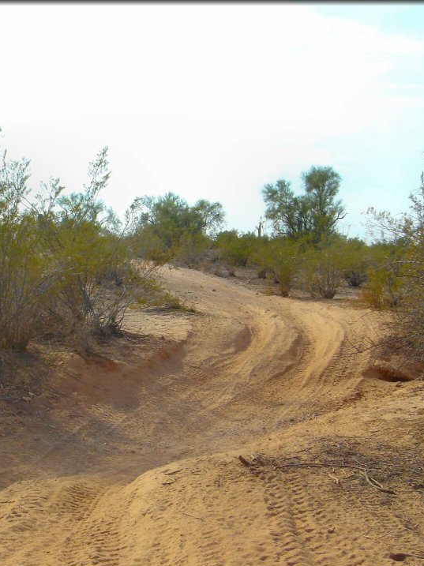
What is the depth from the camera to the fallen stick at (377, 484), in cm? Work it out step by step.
Edges: (359, 472), (393, 495)
Real span across the view ~ 34.6 cm
Span in pixels = sqrt((393 - 359)**2 + (495 - 472)**2) = 41 px
Focal length ~ 580 px
Distance from the camera = focal length * real span / span in pixels = 580 * 34.6 / 41 = 489.5 cm
